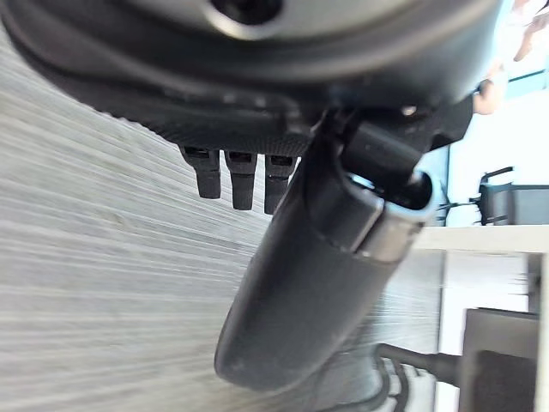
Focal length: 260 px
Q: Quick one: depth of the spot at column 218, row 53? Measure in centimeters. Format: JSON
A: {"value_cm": 4.3}
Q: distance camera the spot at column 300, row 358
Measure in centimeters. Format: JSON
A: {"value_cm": 7.6}
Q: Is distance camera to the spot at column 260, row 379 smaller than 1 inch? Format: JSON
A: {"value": false}
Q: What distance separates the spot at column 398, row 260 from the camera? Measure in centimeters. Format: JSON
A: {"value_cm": 6.1}
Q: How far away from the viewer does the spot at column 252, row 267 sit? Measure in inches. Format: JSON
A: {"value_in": 3.0}
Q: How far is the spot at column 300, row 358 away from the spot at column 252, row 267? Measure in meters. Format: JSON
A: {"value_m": 0.030}
